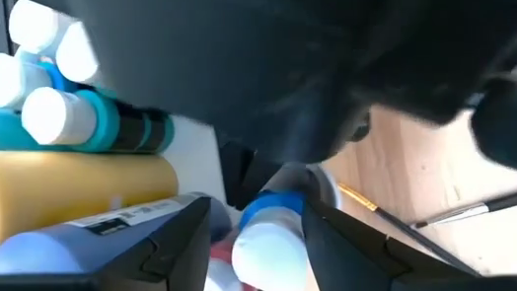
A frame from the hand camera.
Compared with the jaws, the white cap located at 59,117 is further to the left in the image.
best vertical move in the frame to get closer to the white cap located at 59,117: up
